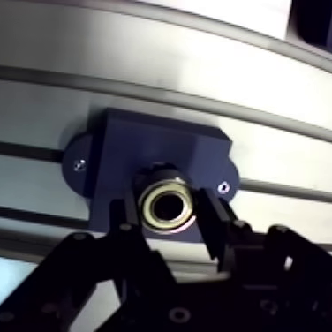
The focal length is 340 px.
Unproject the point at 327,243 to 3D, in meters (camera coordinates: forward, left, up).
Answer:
(0.288, -0.155, -0.071)

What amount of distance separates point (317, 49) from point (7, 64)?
20.5 centimetres

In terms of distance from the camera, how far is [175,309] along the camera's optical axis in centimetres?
8.4

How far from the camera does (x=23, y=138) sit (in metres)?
0.20

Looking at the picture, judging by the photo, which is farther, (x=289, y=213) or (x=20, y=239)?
(x=289, y=213)

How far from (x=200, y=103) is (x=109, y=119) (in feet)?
0.21

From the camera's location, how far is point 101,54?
0.19 m

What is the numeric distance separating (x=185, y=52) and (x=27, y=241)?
0.571ft

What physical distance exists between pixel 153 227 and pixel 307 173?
0.14 metres

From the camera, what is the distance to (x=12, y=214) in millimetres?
225

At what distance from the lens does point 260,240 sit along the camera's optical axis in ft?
0.44

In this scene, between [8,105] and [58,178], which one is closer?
[8,105]

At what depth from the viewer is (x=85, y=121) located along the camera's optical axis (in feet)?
0.67

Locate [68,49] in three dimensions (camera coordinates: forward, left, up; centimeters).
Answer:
(18.4, 5.5, 6.9)

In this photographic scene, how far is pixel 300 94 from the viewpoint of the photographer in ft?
0.73

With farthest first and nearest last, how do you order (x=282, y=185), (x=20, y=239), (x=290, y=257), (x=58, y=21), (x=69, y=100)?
1. (x=282, y=185)
2. (x=20, y=239)
3. (x=69, y=100)
4. (x=58, y=21)
5. (x=290, y=257)

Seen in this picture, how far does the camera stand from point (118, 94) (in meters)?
0.20
